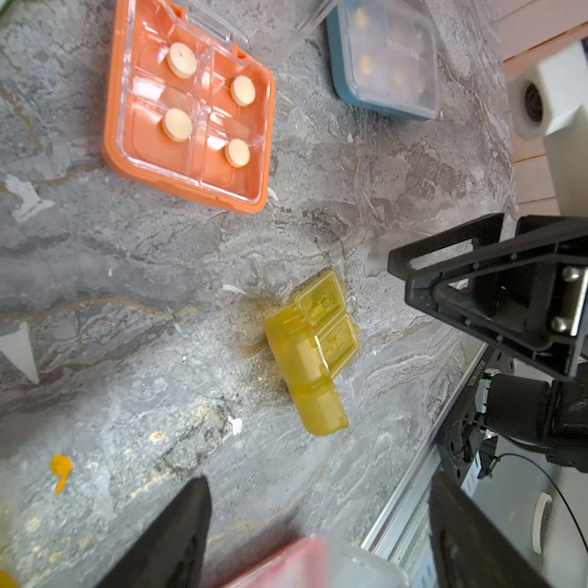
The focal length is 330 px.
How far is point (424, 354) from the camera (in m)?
0.301
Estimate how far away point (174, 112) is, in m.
0.131
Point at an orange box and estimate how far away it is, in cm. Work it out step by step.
Pixel: (188, 170)
Edges: (182, 197), (197, 27)
Apparent span = sqrt((197 - 182)**2 + (197 - 27)**2) = 171 px
Physical span ~ 6.4 cm
Depth = focal length * physical span / apparent span = 330 * 6.4 / 171 = 12.4 cm
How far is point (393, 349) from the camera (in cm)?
26.4
